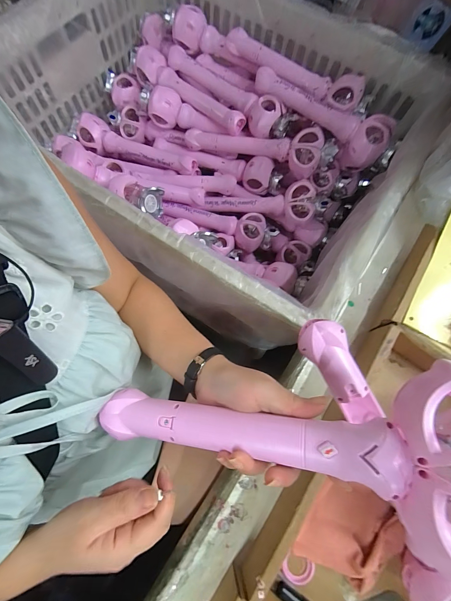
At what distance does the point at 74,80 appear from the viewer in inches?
26.55

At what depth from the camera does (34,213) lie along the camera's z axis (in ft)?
0.515

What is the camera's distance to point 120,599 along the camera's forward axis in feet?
2.289

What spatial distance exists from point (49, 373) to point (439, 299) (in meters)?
0.467

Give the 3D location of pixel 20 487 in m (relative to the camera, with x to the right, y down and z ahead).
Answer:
(-0.169, 0.153, 0.210)

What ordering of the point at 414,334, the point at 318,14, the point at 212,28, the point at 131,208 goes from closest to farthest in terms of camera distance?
the point at 414,334 < the point at 131,208 < the point at 318,14 < the point at 212,28

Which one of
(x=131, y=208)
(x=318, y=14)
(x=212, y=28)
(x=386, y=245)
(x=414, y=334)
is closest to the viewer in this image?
(x=414, y=334)

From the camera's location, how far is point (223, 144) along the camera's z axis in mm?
695

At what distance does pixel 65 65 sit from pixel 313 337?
830 mm

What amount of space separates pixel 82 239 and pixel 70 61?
0.748 metres

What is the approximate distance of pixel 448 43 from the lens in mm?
651

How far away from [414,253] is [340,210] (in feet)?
1.230

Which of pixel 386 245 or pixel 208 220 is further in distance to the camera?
pixel 208 220

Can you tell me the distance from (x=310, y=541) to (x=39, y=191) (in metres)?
0.431

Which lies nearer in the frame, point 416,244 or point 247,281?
point 247,281

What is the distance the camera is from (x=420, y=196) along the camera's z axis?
450 mm

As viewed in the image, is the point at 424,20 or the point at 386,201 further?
the point at 424,20

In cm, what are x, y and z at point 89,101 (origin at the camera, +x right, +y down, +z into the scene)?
(-37.2, -53.5, 73.5)

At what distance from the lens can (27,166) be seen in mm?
144

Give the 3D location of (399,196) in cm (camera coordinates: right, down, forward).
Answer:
(27.4, -16.4, 46.2)

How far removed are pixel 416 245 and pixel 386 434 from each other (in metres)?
0.363

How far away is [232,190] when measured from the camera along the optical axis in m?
0.703

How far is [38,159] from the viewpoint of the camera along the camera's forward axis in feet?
0.473
